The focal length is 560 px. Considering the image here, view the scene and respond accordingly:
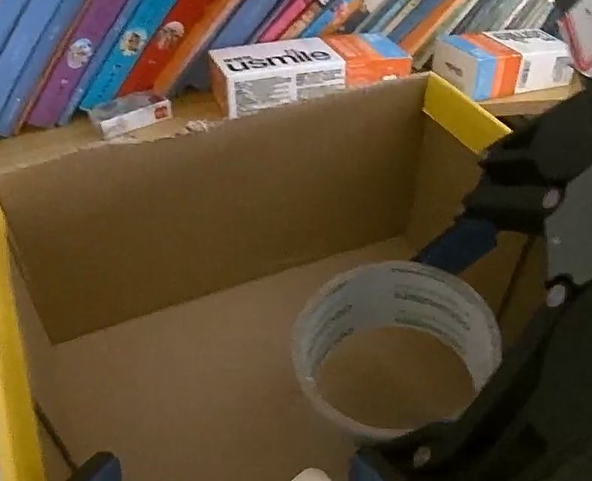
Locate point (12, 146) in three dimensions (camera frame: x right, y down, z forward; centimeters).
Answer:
(-20.7, -7.6, 37.3)

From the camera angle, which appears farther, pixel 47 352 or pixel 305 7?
pixel 305 7

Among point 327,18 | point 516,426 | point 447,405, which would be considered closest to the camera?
point 516,426

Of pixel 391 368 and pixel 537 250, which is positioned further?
pixel 391 368

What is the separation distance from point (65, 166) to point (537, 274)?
22.4cm

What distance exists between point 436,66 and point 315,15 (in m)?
0.116

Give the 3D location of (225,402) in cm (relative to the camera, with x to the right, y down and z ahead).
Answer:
(-3.5, 8.2, 27.3)

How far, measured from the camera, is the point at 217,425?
0.868 feet

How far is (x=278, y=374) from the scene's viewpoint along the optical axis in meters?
0.289

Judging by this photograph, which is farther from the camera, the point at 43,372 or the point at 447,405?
the point at 447,405

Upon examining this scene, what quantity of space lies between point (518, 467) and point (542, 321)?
0.134 ft

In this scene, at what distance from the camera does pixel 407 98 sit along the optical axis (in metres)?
0.293

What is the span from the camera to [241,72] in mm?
372

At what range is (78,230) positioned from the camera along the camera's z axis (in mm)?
251

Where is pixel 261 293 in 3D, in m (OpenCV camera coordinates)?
(-0.020, 0.031, 0.325)

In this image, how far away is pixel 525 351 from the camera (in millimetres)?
142

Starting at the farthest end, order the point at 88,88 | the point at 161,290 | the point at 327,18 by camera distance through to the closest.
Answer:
the point at 327,18
the point at 88,88
the point at 161,290

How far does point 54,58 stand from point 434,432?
1.156 feet

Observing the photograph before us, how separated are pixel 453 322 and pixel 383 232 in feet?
0.398

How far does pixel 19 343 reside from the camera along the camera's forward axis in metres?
0.175

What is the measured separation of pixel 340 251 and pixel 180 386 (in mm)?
131

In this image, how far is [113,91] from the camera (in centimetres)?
39.3

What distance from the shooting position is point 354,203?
12.71 inches
